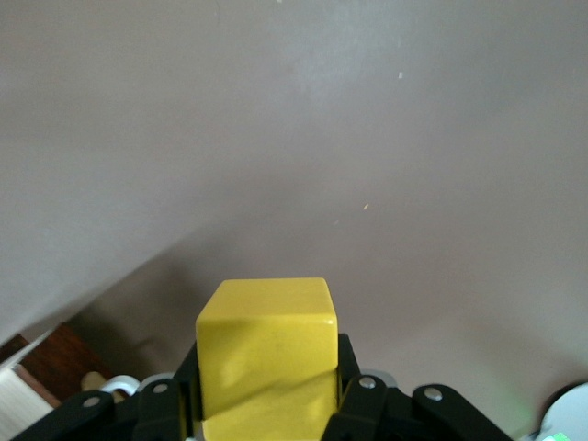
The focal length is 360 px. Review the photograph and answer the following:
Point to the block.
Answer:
(266, 354)

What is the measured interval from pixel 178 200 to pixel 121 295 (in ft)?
0.538

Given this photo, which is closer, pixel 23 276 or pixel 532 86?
pixel 532 86

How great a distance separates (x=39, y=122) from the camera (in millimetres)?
439

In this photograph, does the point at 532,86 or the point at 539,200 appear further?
the point at 539,200

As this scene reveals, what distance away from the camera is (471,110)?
460 mm

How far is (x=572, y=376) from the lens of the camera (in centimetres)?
57.4

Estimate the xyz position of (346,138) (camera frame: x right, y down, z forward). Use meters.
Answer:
(0.066, -0.109, 0.463)

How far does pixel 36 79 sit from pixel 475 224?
1.967 ft

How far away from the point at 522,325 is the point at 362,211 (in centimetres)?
31.9

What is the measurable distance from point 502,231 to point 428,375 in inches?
9.88

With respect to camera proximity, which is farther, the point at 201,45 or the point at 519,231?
the point at 519,231

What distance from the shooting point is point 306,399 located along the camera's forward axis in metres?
0.130

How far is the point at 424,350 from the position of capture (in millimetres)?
550

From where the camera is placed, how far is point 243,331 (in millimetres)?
127

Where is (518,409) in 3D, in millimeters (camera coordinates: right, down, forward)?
(371, 313, 587)

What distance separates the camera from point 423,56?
441mm

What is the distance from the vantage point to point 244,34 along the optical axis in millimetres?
426
